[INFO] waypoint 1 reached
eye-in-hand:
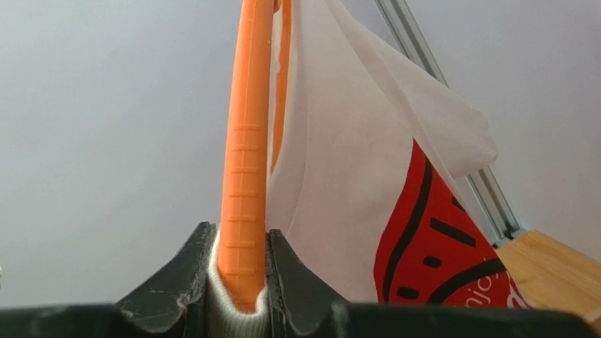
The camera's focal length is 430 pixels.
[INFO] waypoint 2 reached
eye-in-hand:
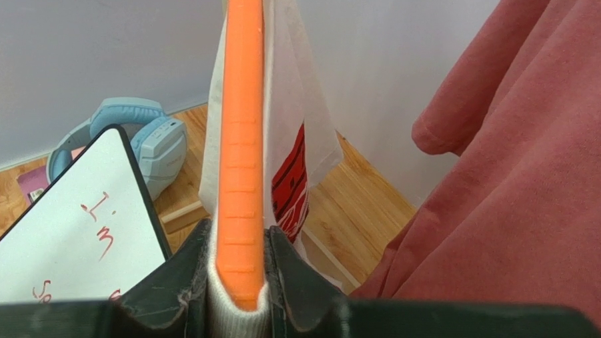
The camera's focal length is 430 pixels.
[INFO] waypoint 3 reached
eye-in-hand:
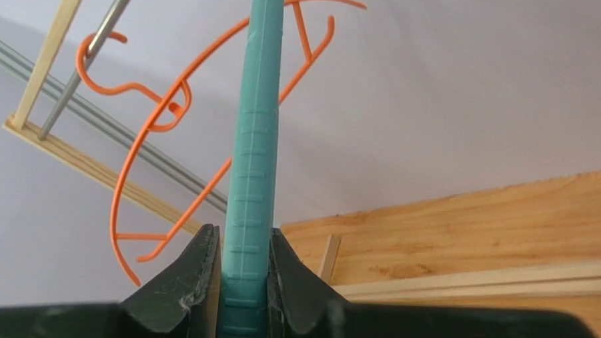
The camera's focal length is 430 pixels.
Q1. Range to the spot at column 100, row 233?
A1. 0.862 meters from the camera.

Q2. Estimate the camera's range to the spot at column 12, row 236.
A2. 0.750 meters from the camera.

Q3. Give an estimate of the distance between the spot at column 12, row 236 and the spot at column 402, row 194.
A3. 0.733 meters or so.

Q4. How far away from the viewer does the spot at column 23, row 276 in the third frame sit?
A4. Estimated at 0.752 meters.

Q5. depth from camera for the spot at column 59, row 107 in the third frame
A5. The camera is 0.475 meters from the spot at column 59, row 107 in the third frame.

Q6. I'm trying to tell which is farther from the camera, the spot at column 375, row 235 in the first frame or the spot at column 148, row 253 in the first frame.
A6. That would be the spot at column 148, row 253 in the first frame.

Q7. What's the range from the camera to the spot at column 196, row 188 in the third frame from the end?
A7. That's 0.734 meters.

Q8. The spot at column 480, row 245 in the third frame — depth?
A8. 0.651 meters or so.

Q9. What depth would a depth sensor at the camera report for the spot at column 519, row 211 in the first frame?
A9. Somewhere near 0.761 meters.

